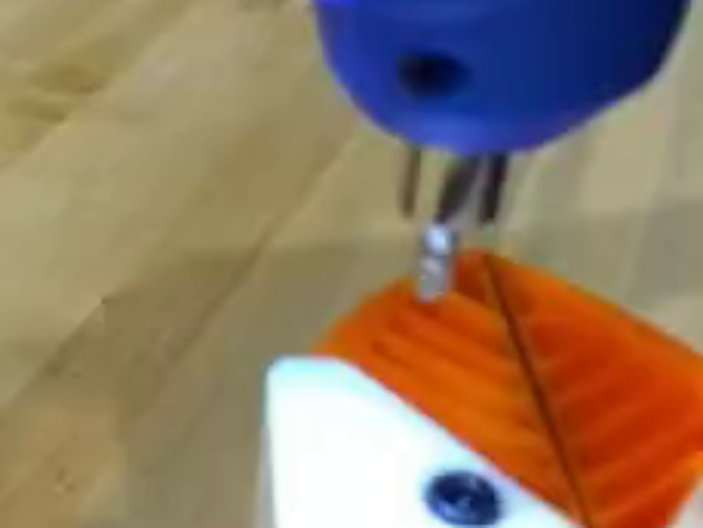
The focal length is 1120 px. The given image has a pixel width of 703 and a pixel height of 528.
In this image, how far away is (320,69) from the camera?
0.62m

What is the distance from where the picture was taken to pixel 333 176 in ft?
1.76

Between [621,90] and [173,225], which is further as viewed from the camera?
[173,225]

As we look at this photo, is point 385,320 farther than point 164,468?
No

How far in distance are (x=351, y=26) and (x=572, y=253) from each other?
1.356 feet

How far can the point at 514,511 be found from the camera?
118 mm

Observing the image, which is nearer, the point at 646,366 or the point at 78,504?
the point at 646,366

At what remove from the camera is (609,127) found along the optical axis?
23.40 inches

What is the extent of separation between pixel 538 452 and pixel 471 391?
1.3 cm

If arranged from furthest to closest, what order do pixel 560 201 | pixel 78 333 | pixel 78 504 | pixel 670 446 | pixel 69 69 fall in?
1. pixel 69 69
2. pixel 560 201
3. pixel 78 333
4. pixel 78 504
5. pixel 670 446

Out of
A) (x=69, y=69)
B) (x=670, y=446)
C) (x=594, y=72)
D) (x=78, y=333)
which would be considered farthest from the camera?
(x=69, y=69)

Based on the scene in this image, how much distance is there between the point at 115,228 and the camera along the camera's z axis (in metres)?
0.48

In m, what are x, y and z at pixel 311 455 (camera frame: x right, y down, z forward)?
(-0.005, 0.021, 0.125)

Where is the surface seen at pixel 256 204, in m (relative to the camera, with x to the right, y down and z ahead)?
(-0.044, -0.028, 0.510)

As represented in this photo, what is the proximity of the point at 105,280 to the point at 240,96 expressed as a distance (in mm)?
173

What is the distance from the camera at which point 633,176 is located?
1.837 ft

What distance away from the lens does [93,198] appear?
500mm

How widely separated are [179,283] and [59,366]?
67 millimetres

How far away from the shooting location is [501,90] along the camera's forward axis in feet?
0.33

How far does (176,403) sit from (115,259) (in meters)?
0.09

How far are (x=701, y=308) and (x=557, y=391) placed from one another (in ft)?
1.17

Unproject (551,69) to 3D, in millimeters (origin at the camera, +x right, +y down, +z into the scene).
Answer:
(17, -17, 97)

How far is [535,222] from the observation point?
519 millimetres
